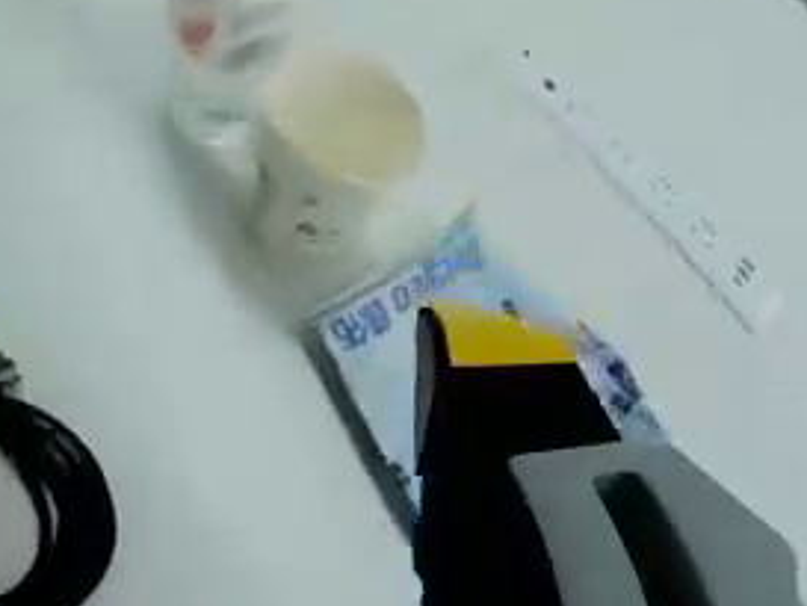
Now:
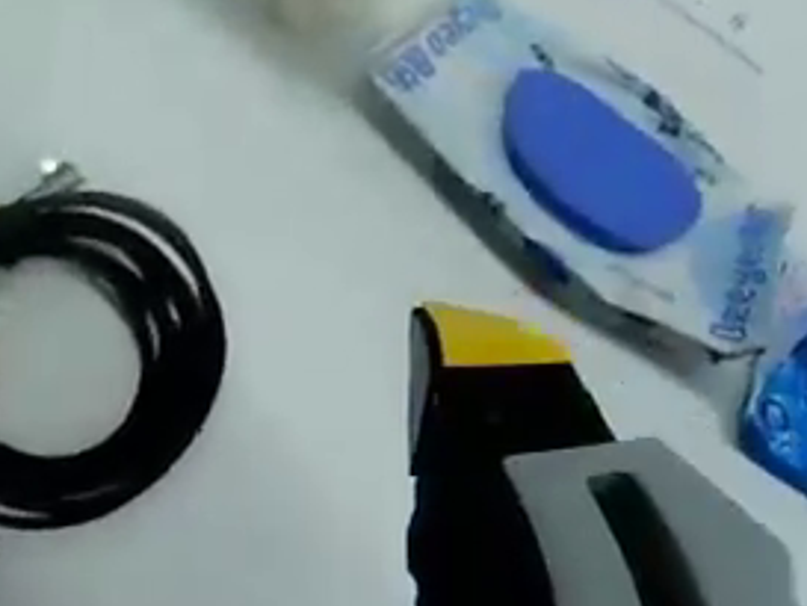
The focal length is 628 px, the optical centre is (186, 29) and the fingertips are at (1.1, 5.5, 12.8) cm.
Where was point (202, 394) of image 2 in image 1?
[96, 564]
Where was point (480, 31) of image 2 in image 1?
[454, 283]
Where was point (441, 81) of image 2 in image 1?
[392, 339]
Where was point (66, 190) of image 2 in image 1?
[6, 383]
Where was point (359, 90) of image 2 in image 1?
[308, 335]
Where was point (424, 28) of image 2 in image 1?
[393, 279]
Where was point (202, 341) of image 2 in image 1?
[95, 531]
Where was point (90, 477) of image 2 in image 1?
out of view
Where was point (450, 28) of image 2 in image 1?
[421, 280]
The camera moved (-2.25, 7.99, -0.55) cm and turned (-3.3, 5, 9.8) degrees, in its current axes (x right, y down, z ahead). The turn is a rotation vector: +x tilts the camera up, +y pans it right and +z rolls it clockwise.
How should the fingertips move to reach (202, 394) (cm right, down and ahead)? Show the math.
Same point in image 1: (96, 564)
Lens distortion: too large to triangulate
Depth ≈ 16.5 cm
Right of the camera ≈ 0.5 cm
Down from the camera ≈ 11.0 cm
From the fingertips = (right, down, depth) − fingertips = (0.5, 11.0, 16.5) − (1.1, 5.5, 12.8) = (-0.6, 5.5, 3.7) cm
Between the fingers? no
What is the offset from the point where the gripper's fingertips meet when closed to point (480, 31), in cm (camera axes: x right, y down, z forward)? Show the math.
Same point in image 1: (454, 283)
Lens distortion: too large to triangulate
Depth ≈ 27.4 cm
Right of the camera ≈ 13.9 cm
Down from the camera ≈ 0.1 cm
From the fingertips = (right, down, depth) − fingertips = (13.9, 0.1, 27.4) − (1.1, 5.5, 12.8) = (12.8, -5.4, 14.6) cm
Between the fingers? no
